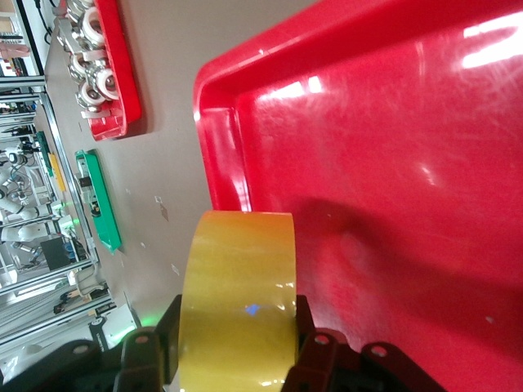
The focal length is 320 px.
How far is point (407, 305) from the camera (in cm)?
18.1
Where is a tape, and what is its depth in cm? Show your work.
Pixel: (237, 345)
Edge pixels: (182, 301), (294, 301)
Size in the image = 294 - 182 = 112 px
True size ≈ 4.7 cm
Distance = focal length × true size / size in the image = 320 × 4.7 / 112 = 13.4 cm
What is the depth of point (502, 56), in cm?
11.7
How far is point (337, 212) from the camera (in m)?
0.21
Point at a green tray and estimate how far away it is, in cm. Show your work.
Pixel: (111, 236)
Edge pixels: (84, 151), (113, 251)
Size in the image = √((113 - 84)² + (251 - 151)²) = 104 px
True size ≈ 31.6 cm
Distance = focal length × true size / size in the image = 320 × 31.6 / 104 = 97.2 cm
